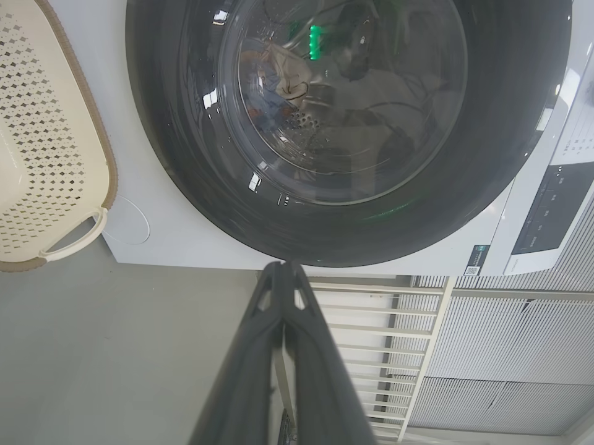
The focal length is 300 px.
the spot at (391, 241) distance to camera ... 41.4cm
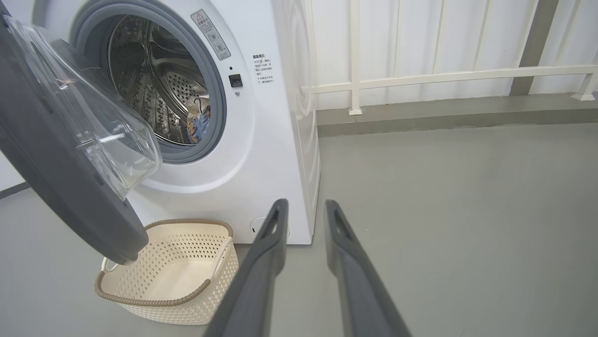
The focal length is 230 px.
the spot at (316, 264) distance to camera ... 57.7cm
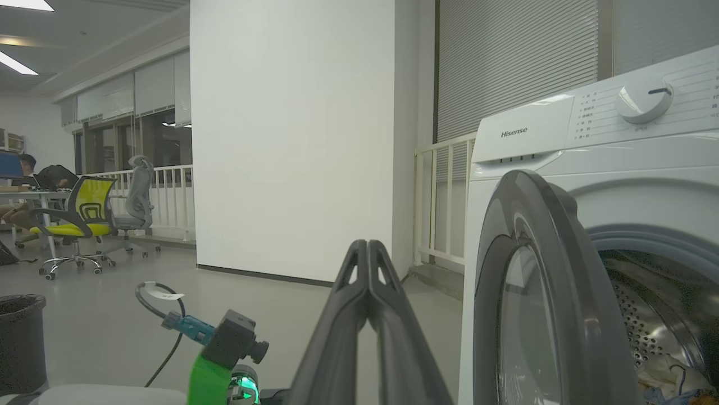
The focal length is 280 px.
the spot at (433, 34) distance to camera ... 177.0cm
